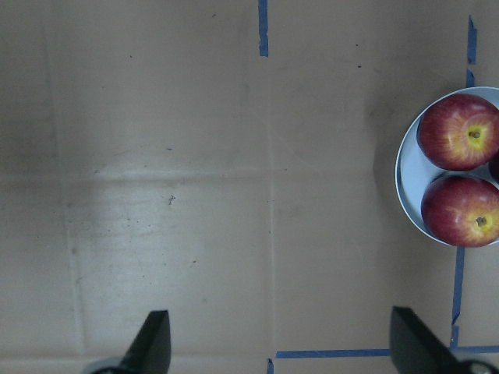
> How far the fingers are from the plate at (405,167)? Report lengths in centimeters. Answer in a sentence.
The distance from the fingertips to the plate at (405,167) is 31.3 centimetres.
